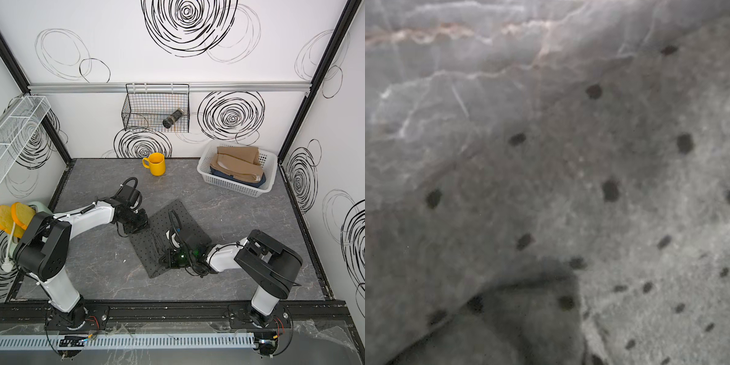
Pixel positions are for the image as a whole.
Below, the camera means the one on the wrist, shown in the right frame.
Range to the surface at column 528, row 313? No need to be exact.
Roughly 0.10 m
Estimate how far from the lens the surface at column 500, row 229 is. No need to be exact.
Roughly 0.10 m
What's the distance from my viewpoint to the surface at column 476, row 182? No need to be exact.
Roughly 0.10 m
